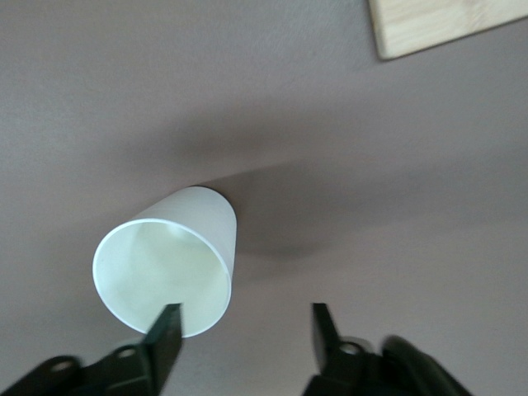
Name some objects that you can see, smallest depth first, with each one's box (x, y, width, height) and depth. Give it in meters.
wooden board: [370, 0, 158, 59]; 0.185 m
white cup: [92, 186, 145, 151]; 0.248 m

